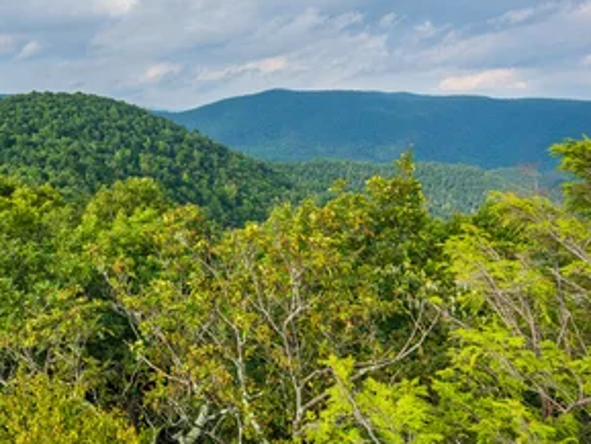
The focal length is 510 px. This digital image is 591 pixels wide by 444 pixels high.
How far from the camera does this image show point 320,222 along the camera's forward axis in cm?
1090

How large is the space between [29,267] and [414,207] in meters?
12.6

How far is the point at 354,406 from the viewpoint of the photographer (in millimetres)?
8081

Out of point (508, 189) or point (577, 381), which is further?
point (508, 189)

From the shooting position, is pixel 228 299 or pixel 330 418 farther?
pixel 228 299

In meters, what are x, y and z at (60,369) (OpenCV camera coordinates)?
(-5.24, 3.30, 10.78)

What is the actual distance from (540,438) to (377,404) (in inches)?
87.1

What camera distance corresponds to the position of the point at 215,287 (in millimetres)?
10798

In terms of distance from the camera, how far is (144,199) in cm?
3803

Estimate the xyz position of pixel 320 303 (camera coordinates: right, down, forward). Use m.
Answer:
(0.39, 1.72, 11.43)

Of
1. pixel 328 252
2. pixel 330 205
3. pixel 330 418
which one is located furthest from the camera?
pixel 330 205

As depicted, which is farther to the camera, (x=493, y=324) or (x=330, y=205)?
(x=330, y=205)

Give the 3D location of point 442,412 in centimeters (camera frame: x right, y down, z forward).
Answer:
(228, 312, 948)

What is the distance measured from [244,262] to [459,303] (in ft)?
17.6

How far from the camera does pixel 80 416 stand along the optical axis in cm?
928

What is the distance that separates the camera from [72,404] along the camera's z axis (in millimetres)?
9644

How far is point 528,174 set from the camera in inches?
530

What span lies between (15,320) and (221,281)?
5116 mm

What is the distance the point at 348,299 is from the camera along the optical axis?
11309mm

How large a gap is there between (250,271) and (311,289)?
2.55m

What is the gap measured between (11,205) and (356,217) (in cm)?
2571

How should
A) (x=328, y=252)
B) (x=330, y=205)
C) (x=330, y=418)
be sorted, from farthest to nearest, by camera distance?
(x=330, y=205) → (x=328, y=252) → (x=330, y=418)

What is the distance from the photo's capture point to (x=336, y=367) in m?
8.44
